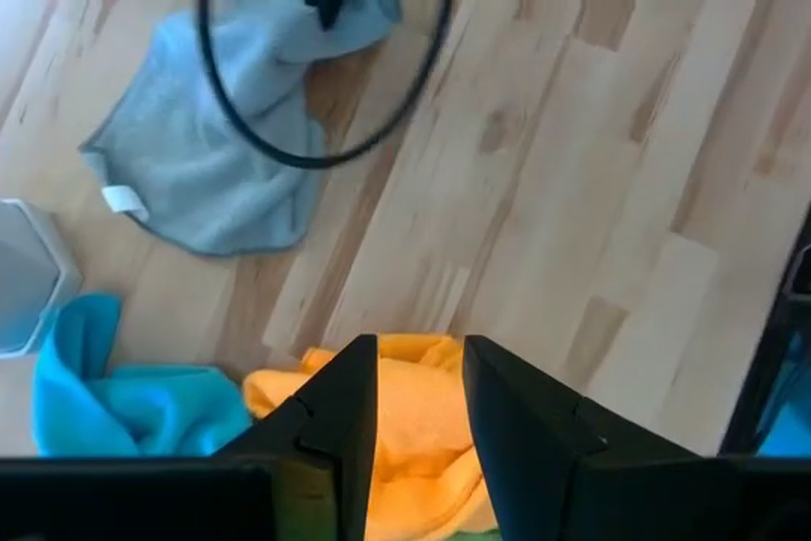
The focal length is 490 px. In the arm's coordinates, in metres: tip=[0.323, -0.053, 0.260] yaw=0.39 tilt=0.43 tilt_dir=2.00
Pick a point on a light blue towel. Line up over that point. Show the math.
Light blue towel: at (111, 398)
Going straight down, the gripper lands at: (404, 328)
Offset right in the image ≈ -0.212 m
Offset up in the image ≈ -0.049 m
Image right, in the arm's axes = (cos(yaw), sin(yaw)) = (cos(0.39), sin(0.39)) = (0.925, 0.380)
Image up, in the arm's axes = (-sin(yaw), cos(yaw)) = (-0.380, 0.925)
Move = offset right · image right + offset up · image up = -0.212 · (0.925, 0.380) + (-0.049) · (-0.380, 0.925) = (-0.177, -0.126) m
Goal = tip + move = (0.323, -0.053) + (-0.177, -0.126) = (0.146, -0.179) m
Distance to move = √((-0.177)² + (-0.126)²) = 0.217 m
Lined up already (within 0.02 m)? 0.217 ≥ 0.02, so no
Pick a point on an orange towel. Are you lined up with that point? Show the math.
Orange towel: at (416, 435)
Going straight down, the gripper lands at: (404, 328)
Offset right in the image ≈ 0.007 m
Offset up in the image ≈ -0.071 m
Image right, in the arm's axes = (cos(yaw), sin(yaw)) = (cos(0.39), sin(0.39)) = (0.925, 0.380)
Image up, in the arm's axes = (-sin(yaw), cos(yaw)) = (-0.380, 0.925)
Move = offset right · image right + offset up · image up = 0.007 · (0.925, 0.380) + (-0.071) · (-0.380, 0.925) = (0.033, -0.063) m
Goal = tip + move = (0.323, -0.053) + (0.033, -0.063) = (0.356, -0.116) m
Distance to move = √(0.033² + (-0.063)²) = 0.071 m
Lined up (within 0.02 m)? 0.071 ≥ 0.02, so no
